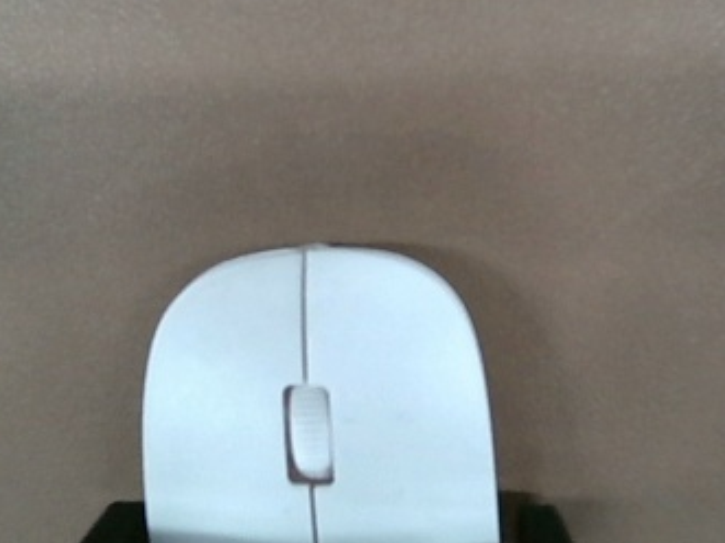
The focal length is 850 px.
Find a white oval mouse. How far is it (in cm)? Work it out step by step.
Location: (318, 438)
Edges: (148, 518), (496, 502)
Span in the image = sqrt((496 - 148)^2 + (518 - 502)^2) = 348 px
Actual span: about 5.5 cm
Depth = focal length * actual span / span in the image = 850 * 5.5 / 348 = 13.4 cm
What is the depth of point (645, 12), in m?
0.130
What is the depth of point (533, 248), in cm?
14.0
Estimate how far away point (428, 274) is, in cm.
12.8
